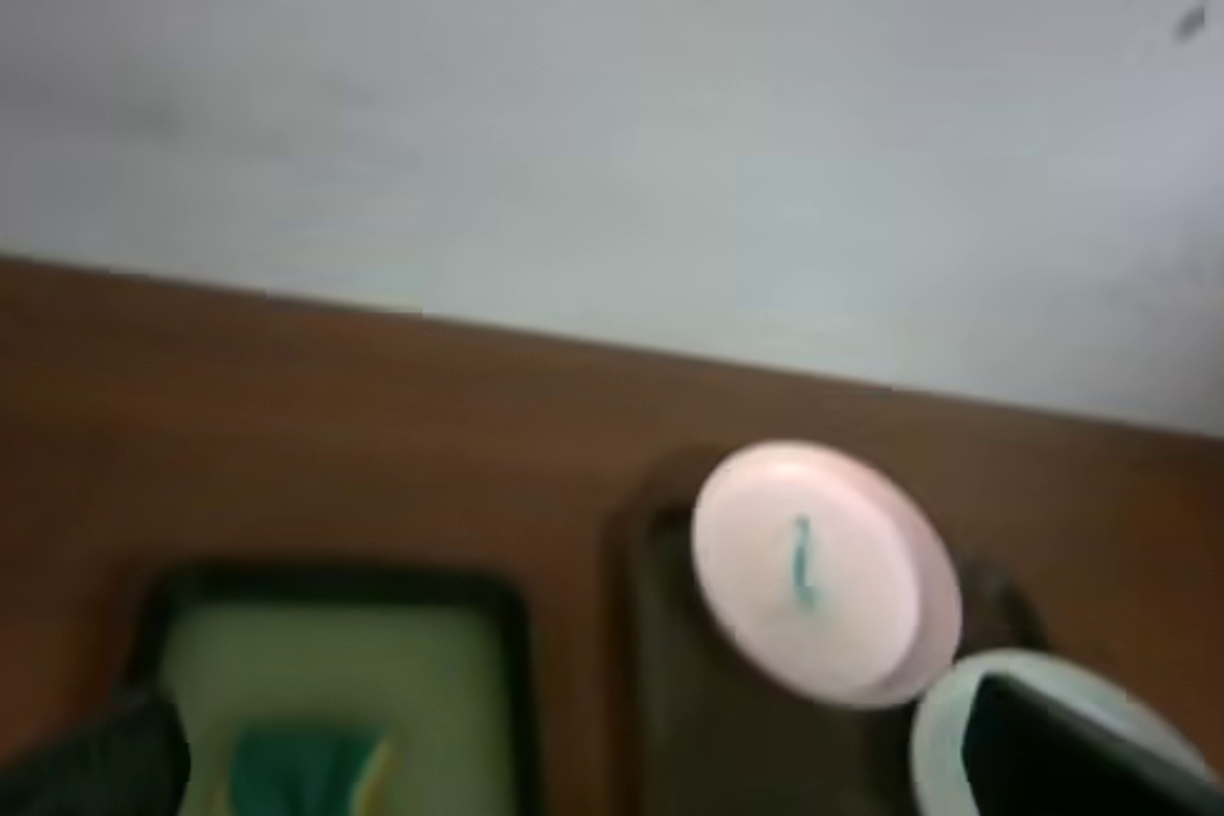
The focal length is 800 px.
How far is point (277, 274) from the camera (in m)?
0.602
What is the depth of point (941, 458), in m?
0.690
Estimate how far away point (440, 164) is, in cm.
55.0
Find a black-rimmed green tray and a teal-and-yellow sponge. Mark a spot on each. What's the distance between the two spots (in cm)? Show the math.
Black-rimmed green tray: pixel (338, 599), depth ≈ 43.6 cm
Teal-and-yellow sponge: pixel (299, 783), depth ≈ 34.6 cm
Offset in the image plane ≈ 6.4 cm
Depth offset = 43.6 − 34.6 = 9.0 cm
Total distance = √(offset in the image plane² + depth offset²) = √(6.4² + 9.0²) = 11.0 cm
